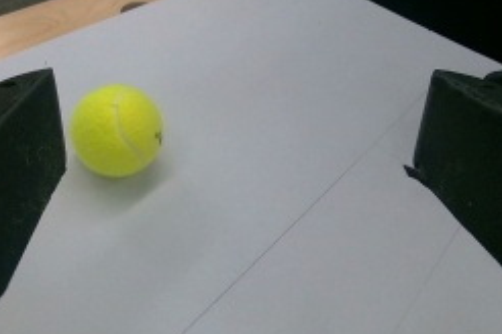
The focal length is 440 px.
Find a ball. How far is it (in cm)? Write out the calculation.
Pixel: (117, 131)
Endpoints: (116, 84), (116, 178)
Size in pixels = 178 - 84 = 94 px
True size ≈ 6.5 cm
Depth = focal length * true size / size in pixels = 440 * 6.5 / 94 = 30.4 cm
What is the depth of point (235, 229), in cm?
30.9
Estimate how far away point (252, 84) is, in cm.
43.6
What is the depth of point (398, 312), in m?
0.281
